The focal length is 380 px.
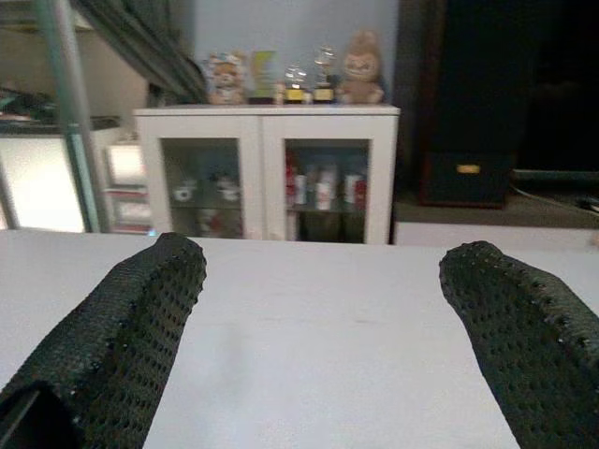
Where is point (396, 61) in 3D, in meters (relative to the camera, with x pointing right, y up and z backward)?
(0.288, 0.463, -1.085)

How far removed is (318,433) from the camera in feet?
0.894

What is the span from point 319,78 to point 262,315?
2.931ft

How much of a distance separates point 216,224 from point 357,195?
1.418ft

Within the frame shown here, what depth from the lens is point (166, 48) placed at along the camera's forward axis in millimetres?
1133

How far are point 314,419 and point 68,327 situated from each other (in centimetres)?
26.2

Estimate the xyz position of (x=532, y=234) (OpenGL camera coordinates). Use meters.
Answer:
(0.571, -0.031, -0.908)

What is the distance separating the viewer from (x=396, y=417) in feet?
0.924

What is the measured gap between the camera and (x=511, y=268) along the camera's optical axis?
8.2cm

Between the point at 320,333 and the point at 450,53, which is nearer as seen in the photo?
the point at 320,333

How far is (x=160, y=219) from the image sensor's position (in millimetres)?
1070

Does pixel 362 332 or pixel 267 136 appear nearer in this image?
pixel 362 332

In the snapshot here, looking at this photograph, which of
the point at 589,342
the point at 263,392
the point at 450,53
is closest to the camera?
the point at 589,342

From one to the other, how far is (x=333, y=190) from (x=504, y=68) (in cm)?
48.6

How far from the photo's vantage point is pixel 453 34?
2.739 feet

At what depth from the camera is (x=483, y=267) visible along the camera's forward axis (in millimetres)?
88

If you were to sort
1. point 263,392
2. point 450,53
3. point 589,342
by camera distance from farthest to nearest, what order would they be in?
point 450,53, point 263,392, point 589,342

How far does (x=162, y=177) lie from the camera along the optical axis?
1.031 m

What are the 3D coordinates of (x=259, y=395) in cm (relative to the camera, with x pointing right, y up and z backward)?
(-3.0, -14.2, -30.8)

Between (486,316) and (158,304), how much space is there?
0.237ft

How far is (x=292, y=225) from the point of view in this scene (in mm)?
1064

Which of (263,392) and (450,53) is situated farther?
(450,53)

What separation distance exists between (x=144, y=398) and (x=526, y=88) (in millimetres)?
997
